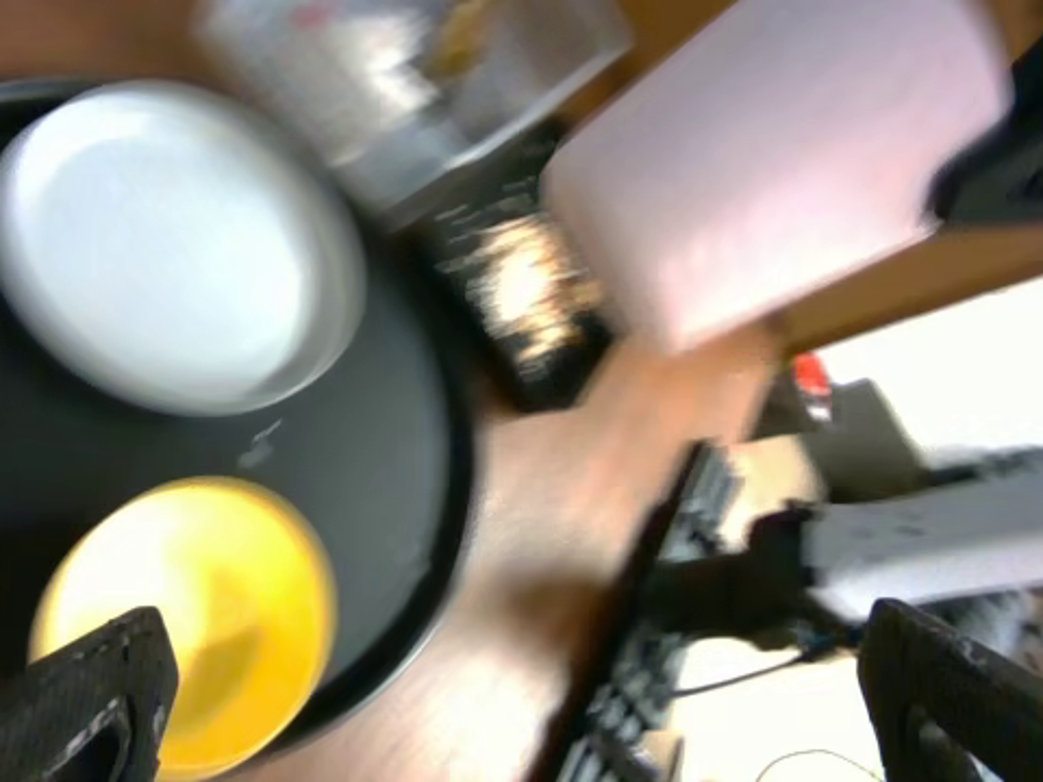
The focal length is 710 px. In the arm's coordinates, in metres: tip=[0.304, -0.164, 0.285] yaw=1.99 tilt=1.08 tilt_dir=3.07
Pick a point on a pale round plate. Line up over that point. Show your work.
Pale round plate: pixel (179, 263)
Spot straight below the gripper: (51, 690)
Error right in the image ≈ 0.006 m
Error up in the image ≈ 0.220 m
Image right, in the arm's axes = (cos(yaw), sin(yaw)) = (cos(1.99), sin(1.99)) = (-0.407, 0.913)
Image up, in the arm's axes = (-sin(yaw), cos(yaw)) = (-0.913, -0.407)
Move = error right × image right + error up × image up = 0.006 × (-0.407, 0.913) + 0.220 × (-0.913, -0.407) = (-0.203, -0.084) m
Goal = tip + move = (0.304, -0.164) + (-0.203, -0.084) = (0.101, -0.248) m
Distance to move = √((-0.203)² + (-0.084)²) = 0.220 m
Lined up before the move (within 0.02 m)? 0.220 ≥ 0.02, so no
